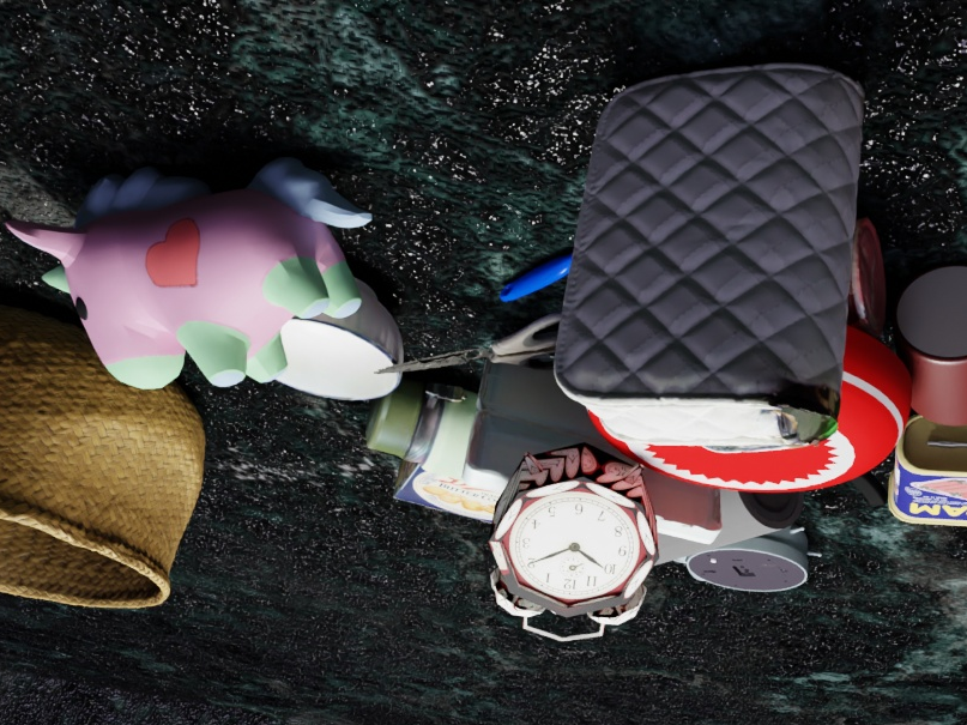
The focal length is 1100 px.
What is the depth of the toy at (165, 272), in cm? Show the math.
Edges: (23, 242), (370, 215)
Physical size ≈ 22.5 cm
Size in the image = √((370 − 23)² + (242 − 215)²) = 348 px
Depth = focal length × physical size / size in the image = 1100 × 22.5 / 348 = 71.1 cm
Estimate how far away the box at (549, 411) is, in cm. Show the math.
Edges: (477, 430), (719, 490)
Physical size ≈ 19.0 cm
Size in the image = √((719 − 477)² + (490 − 430)²) = 249 px
Depth = focal length × physical size / size in the image = 1100 × 19.0 / 249 = 83.9 cm
